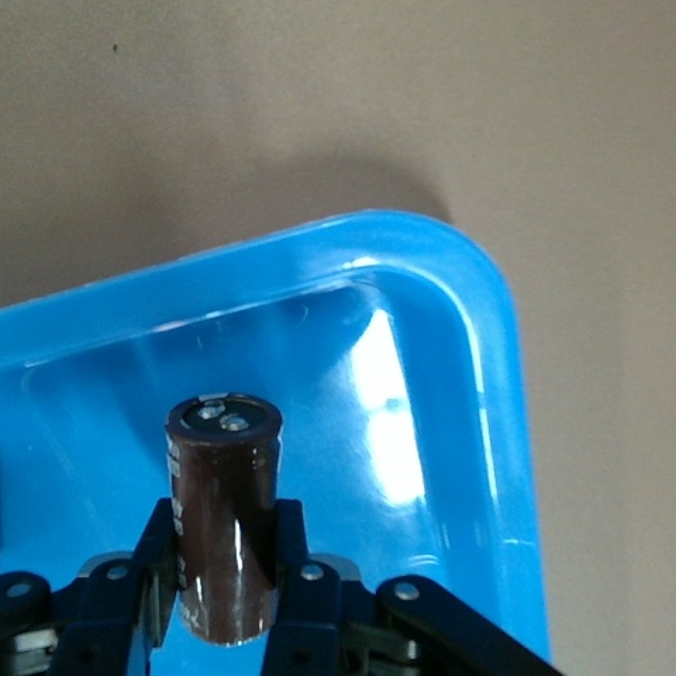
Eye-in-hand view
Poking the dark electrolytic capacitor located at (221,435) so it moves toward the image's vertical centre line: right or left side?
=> left
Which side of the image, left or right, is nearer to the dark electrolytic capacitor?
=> left
